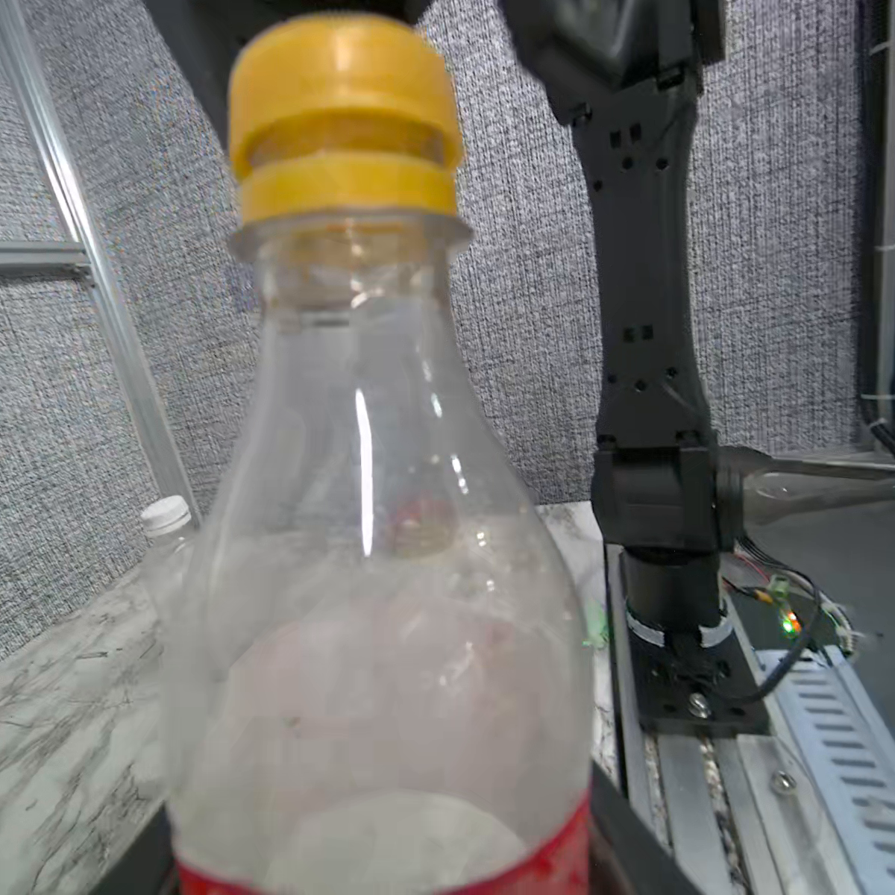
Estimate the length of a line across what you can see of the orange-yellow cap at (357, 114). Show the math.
Real size: about 2.6 cm
Edge pixels: (230, 120), (456, 111)
Apparent size = sqrt((456 - 230)^2 + (120 - 111)^2) = 226 px
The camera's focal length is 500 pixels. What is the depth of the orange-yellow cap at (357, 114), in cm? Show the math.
Distance from the camera = focal length * real size / apparent size = 500 * 2.6 / 226 = 5.8 cm
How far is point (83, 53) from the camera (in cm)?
68.1
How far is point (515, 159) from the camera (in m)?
0.58
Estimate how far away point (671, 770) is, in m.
0.28
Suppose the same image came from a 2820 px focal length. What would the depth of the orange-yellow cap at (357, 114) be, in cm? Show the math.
Distance from the camera = focal length * real size / apparent size = 2820 * 2.6 / 226 = 32.4 cm
